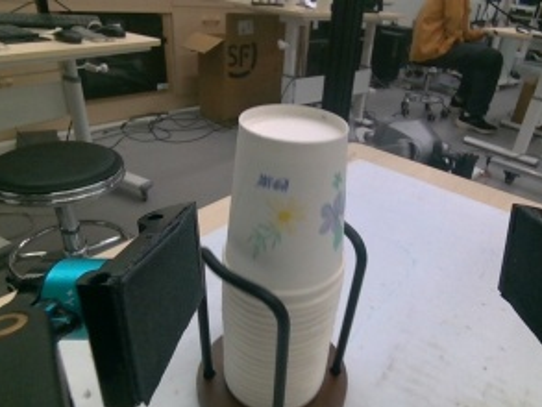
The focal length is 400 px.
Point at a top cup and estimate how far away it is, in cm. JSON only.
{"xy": [285, 235], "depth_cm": 19.2}
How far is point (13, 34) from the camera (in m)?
1.180
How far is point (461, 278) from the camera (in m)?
0.426
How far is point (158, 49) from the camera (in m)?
2.482
